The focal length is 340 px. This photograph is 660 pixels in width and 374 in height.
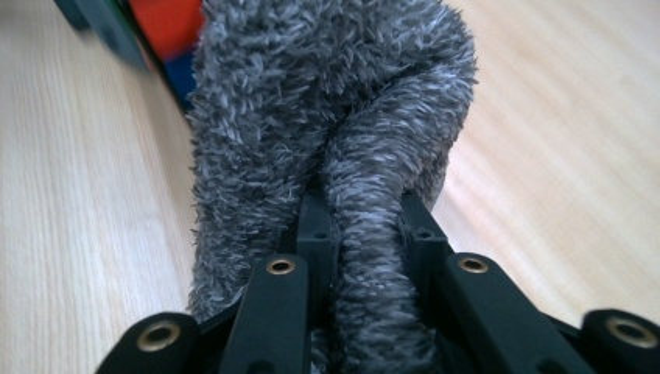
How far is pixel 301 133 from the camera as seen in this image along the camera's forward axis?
8.7 cm

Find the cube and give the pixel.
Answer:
[159, 36]

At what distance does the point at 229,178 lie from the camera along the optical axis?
0.282ft

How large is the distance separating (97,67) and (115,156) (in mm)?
70

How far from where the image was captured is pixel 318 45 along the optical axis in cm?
7.8

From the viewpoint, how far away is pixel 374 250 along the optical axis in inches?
3.09

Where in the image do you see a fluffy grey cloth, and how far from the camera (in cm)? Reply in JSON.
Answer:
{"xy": [327, 133], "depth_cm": 9.1}

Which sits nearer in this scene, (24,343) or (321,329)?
(321,329)

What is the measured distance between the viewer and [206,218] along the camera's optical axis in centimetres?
9.3

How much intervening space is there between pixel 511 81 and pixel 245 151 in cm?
23.2

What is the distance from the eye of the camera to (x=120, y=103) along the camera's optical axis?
0.630ft

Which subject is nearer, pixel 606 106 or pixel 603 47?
pixel 606 106

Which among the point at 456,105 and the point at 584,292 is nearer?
the point at 456,105

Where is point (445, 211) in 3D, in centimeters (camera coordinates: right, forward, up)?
(6.3, 18.2, -1.3)

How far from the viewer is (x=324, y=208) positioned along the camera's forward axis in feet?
0.287

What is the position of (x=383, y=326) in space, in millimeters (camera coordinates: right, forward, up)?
(11, 71, -29)

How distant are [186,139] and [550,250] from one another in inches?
8.04

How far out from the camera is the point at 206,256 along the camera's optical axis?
92 mm

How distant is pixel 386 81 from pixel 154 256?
12.7 centimetres
